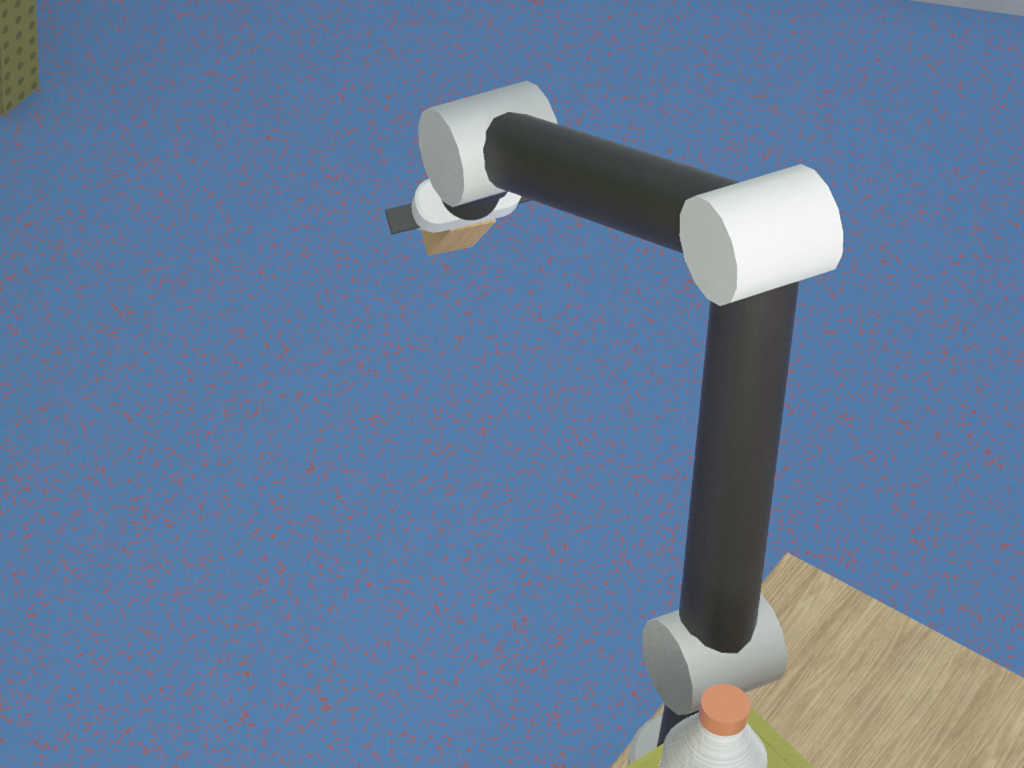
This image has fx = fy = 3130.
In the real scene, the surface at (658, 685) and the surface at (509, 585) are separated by 1.46 m, point to point.
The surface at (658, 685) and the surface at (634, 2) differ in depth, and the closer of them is the surface at (658, 685).
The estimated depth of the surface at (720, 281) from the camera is 2.03 m.
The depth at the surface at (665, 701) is 2.31 m.
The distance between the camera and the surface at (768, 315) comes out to 2.06 m.
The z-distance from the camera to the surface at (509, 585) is 3.77 m.
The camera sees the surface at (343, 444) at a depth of 3.91 m.
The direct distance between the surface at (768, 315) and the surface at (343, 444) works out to 1.89 m.
